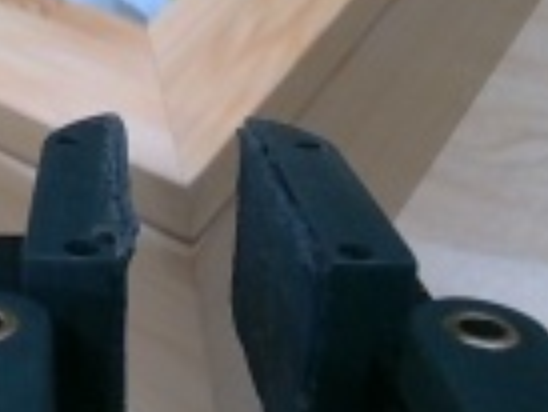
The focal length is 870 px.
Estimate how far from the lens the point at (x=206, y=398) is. approx. 15.5 cm
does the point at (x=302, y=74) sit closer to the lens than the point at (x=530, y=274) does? yes
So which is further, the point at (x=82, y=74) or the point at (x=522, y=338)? the point at (x=82, y=74)
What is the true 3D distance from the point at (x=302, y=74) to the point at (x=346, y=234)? approx. 5.4 cm
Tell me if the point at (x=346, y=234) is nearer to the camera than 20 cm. yes
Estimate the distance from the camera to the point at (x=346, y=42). approx. 13.8 cm
